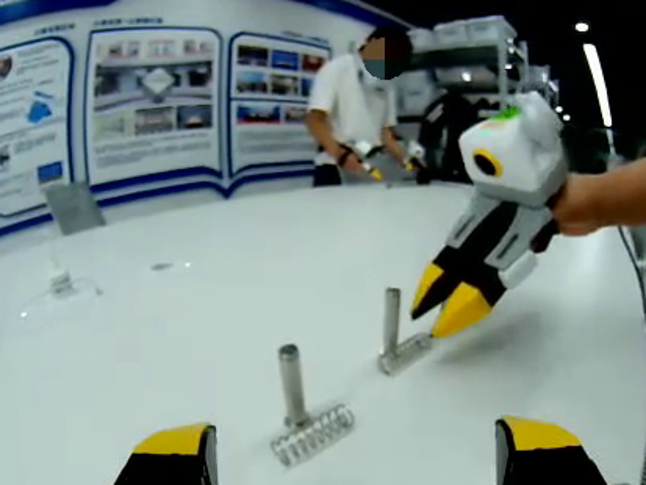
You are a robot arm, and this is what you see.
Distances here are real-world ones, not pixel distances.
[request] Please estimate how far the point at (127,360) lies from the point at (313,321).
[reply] 184 millimeters.
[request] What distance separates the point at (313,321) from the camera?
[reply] 316 millimeters.
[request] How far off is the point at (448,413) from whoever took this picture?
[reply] 185 millimeters.
